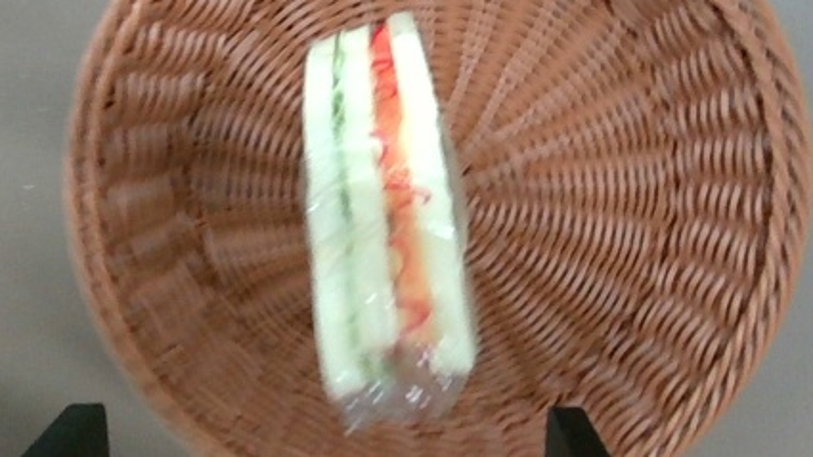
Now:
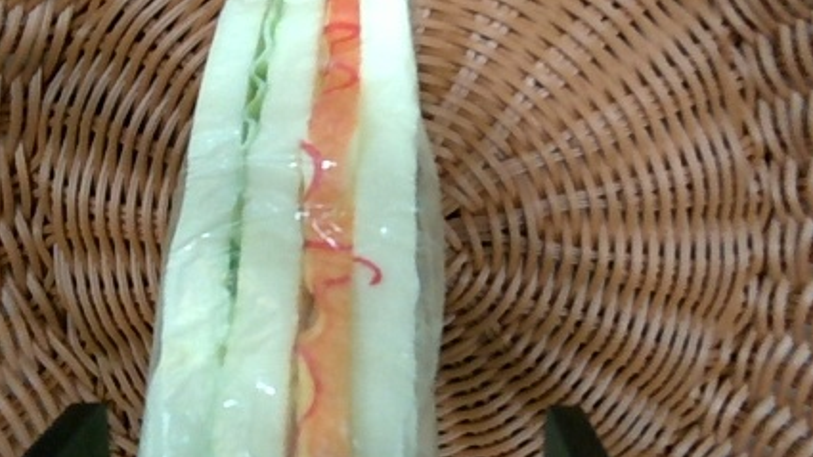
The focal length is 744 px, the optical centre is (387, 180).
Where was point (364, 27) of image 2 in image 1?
[396, 60]
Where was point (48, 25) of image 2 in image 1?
[191, 86]
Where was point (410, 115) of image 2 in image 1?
[432, 109]
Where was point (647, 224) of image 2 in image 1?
[592, 161]
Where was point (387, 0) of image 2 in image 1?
[408, 42]
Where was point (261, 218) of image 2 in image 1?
[355, 177]
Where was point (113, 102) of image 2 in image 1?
[237, 130]
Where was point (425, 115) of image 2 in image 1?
[440, 109]
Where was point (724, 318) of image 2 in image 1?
[655, 217]
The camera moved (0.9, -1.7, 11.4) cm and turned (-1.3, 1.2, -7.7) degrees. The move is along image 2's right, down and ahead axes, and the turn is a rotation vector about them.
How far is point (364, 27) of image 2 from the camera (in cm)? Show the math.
In image 1: (396, 60)
Lens distortion: small
Corrected for the turn = (396, 60) rotated by (1.3, -1.2, 7.7) degrees = (398, 44)
Shift in x = 398 - 364 = 34 px
Pixels from centre = 398 - 387 = 11 px
Depth = (focal length × move right - pixels from centre × move ahead) / shift = (744 × 0.9 - 11 × 11.4) / 34 = (669.6 - 125.4) / 34 = 544.2 / 34 = 16.0 cm
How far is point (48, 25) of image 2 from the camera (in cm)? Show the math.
In image 1: (191, 86)
Lens distortion: small
Corrected for the turn = (191, 86) rotated by (1.3, -1.2, 7.7) degrees = (189, 42)
Shift in x = 189 - 48 = 141 px
Pixels from centre = 189 - 387 = -198 px
Depth = (focal length × move right - pixels from centre × move ahead) / shift = (744 × 0.9 - (-198) × 11.4) / 141 = (669.6 - (-2257.2)) / 141 = 2926.8 / 141 = 20.8 cm
